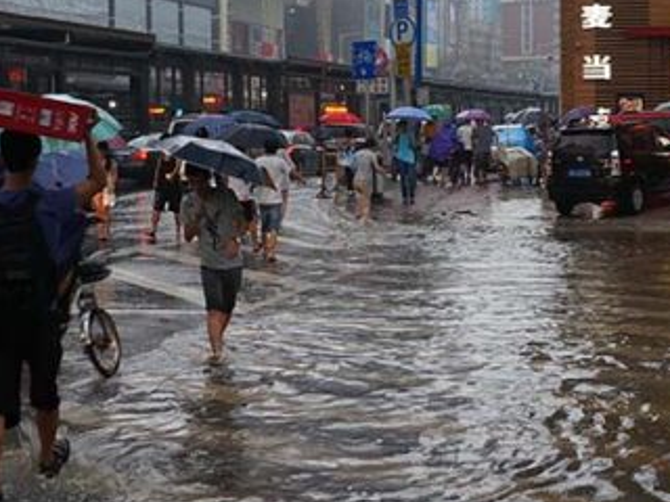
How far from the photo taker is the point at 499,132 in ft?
147

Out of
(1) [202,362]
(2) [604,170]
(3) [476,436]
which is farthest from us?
(2) [604,170]

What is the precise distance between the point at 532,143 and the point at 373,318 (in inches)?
1176

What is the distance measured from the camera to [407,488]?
7.72 meters

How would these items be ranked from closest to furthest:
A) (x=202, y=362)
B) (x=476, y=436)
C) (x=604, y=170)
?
(x=476, y=436), (x=202, y=362), (x=604, y=170)

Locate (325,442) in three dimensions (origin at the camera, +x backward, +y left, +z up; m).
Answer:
(-8.84, 0.05, -1.15)

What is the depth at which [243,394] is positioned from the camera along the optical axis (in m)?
10.4

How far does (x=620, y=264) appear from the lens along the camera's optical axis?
60.7ft

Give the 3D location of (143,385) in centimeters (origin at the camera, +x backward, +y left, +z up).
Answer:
(-1076, 138, -98)

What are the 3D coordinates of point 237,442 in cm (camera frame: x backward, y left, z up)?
(-887, 58, -115)

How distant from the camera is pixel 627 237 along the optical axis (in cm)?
2240

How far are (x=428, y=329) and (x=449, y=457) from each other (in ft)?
16.0

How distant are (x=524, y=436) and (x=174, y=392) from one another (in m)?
2.80

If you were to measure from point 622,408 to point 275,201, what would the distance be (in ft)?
32.6

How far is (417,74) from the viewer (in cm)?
3739

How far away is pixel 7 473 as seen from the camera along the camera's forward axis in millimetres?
8125

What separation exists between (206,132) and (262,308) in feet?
9.72

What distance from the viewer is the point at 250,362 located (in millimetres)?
11634

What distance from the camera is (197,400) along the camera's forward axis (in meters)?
10.2

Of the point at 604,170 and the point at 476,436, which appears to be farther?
the point at 604,170

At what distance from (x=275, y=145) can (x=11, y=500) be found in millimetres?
18850
